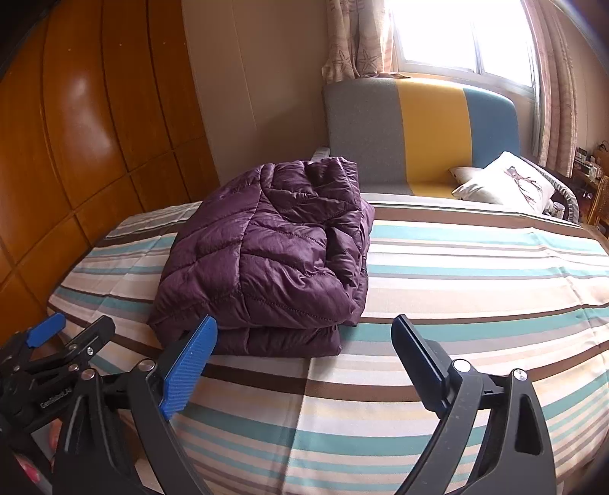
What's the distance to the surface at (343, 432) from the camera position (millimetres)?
141 mm.

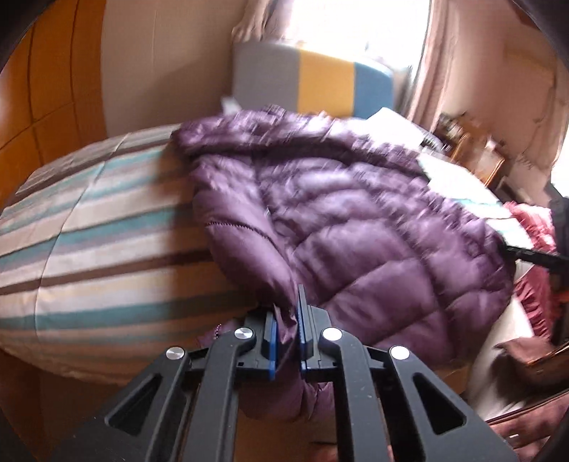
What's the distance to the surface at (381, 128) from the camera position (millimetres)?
915 mm.

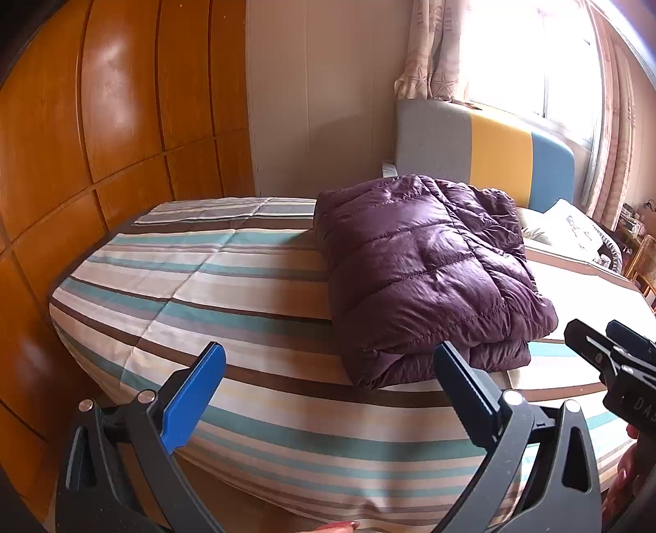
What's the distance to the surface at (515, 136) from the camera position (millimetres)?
864 mm.

